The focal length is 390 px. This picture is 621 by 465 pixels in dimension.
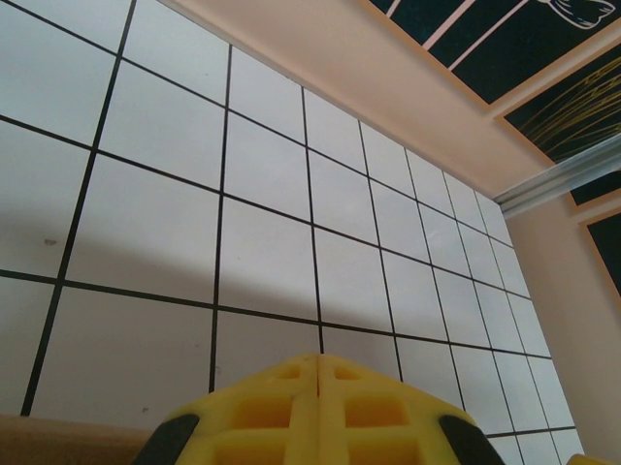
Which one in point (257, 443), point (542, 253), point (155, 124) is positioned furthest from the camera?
point (542, 253)

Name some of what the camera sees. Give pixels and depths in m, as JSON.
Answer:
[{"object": "box", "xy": [58, 442], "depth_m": 0.191}]

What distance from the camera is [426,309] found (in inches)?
17.67

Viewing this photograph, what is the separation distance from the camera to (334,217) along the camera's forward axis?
0.41 meters

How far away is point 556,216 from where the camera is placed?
2.416 feet

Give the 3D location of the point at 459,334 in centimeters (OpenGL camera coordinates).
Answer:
(18.6, -12.4, -47.2)

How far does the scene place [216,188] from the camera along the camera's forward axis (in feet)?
1.07

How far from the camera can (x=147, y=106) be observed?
1.031ft

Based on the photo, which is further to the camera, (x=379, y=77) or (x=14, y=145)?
(x=379, y=77)

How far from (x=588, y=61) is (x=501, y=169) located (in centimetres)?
23.2

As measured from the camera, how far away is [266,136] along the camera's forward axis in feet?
1.29

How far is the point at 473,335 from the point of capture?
491mm

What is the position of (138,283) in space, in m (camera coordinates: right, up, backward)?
(-0.112, -0.032, -0.251)

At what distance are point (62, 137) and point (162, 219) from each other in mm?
85

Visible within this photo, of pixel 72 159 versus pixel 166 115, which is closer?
pixel 72 159

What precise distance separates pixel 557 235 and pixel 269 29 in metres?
0.64

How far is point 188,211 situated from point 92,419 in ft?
0.50

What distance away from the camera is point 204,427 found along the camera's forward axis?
61 mm
